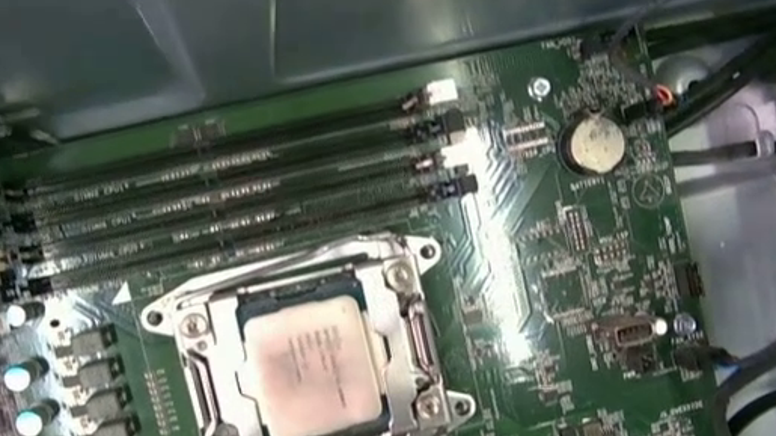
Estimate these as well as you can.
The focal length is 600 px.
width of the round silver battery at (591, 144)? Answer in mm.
22 mm
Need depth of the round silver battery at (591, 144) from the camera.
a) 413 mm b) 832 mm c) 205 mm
c)
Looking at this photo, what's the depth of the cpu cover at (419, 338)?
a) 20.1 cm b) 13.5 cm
a)
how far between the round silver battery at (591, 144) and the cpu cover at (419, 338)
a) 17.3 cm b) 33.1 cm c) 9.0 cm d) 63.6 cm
c)
